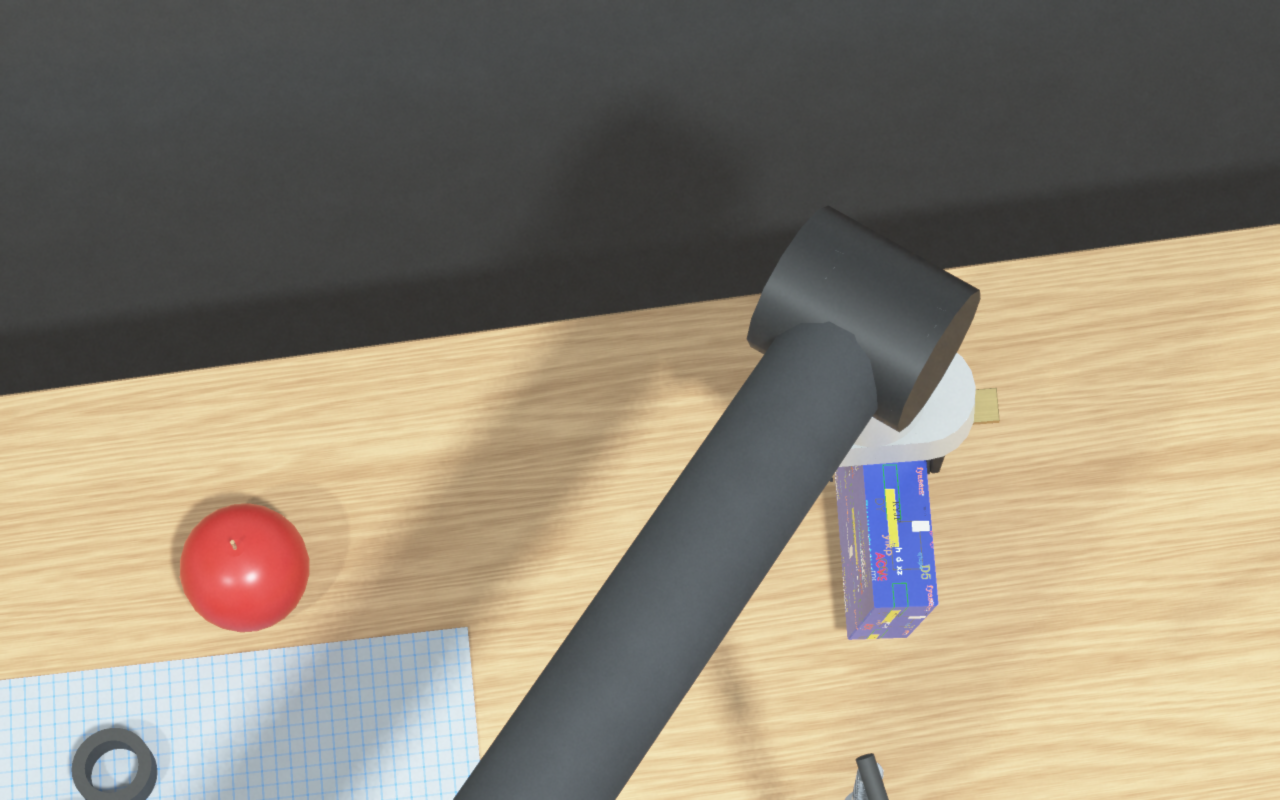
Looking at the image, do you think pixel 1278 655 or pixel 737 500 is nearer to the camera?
pixel 737 500

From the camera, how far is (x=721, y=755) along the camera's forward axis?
157.6cm

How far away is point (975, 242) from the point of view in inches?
85.68

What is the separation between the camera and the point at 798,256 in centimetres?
120.9

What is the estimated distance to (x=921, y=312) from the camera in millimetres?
1197

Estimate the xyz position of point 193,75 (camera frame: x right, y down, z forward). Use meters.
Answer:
(-0.301, -0.219, 1.765)

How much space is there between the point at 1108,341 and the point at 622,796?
42.9 cm

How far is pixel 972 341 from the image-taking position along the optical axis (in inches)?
66.09

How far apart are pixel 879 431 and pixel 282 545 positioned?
420mm

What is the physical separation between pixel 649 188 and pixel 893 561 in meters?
0.601

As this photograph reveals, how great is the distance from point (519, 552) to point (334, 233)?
1.520 ft

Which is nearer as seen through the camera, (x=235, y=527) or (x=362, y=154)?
(x=235, y=527)

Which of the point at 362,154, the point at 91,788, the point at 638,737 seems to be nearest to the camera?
the point at 638,737

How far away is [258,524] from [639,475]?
243 mm

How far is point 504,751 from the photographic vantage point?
1.113 m

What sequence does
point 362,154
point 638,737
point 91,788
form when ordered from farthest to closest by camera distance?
1. point 362,154
2. point 91,788
3. point 638,737

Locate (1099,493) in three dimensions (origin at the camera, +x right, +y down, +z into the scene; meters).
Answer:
(0.287, 0.058, 1.637)

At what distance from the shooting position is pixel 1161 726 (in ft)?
5.176

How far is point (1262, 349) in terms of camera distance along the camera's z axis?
167.2cm

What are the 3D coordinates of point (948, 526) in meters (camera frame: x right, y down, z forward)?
(0.192, 0.079, 1.630)

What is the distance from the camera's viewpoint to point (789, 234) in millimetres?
2114

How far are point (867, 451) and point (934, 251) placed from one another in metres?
0.840

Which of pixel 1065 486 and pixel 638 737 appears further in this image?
pixel 1065 486
